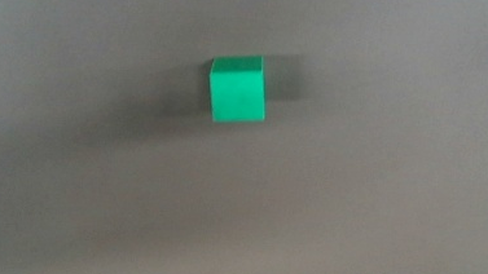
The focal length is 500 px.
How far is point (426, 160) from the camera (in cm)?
39.4
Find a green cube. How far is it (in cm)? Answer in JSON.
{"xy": [237, 76], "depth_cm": 34.1}
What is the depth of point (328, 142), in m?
0.391
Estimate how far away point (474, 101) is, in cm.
37.1
